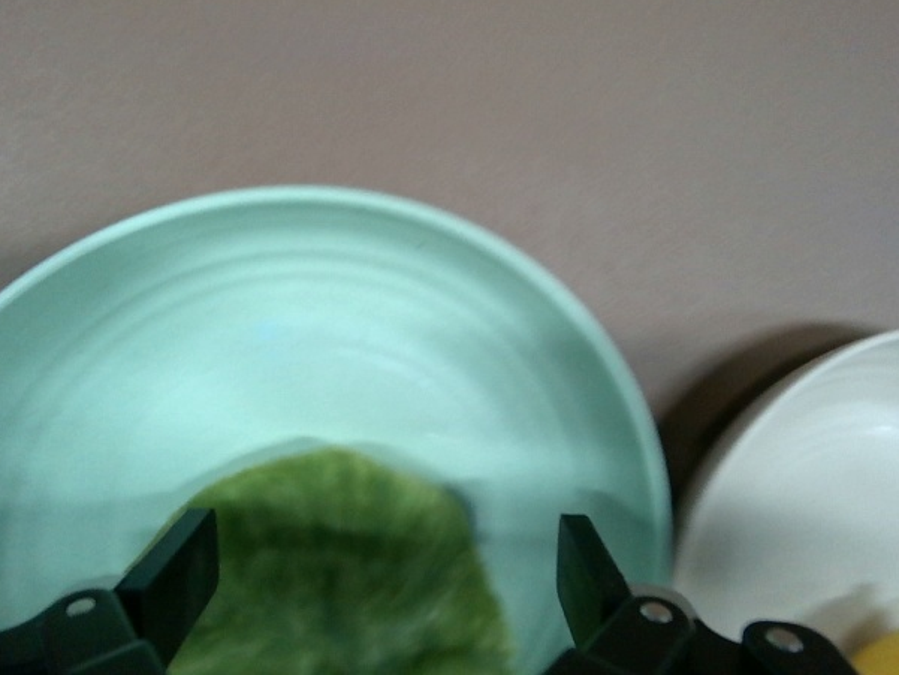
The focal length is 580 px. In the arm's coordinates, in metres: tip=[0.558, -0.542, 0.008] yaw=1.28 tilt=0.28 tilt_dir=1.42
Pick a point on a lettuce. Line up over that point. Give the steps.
Lettuce: pixel (332, 562)
Spot straight below the gripper: (388, 541)
Error right in the image ≈ -0.015 m
Error up in the image ≈ -0.005 m
Image right, in the arm's axes = (cos(yaw), sin(yaw)) = (cos(1.28), sin(1.28)) = (0.287, 0.958)
Image up, in the arm's axes = (-sin(yaw), cos(yaw)) = (-0.958, 0.287)
Move = error right × image right + error up × image up = -0.015 × (0.287, 0.958) + (-0.005) × (-0.958, 0.287) = (0.000, -0.016) m
Goal = tip + move = (0.558, -0.542) + (0.000, -0.016) = (0.558, -0.558) m
Distance to move = √(0.000² + (-0.016)²) = 0.016 m
Already lined up (within 0.02 m)? 0.016 < 0.02, so yes
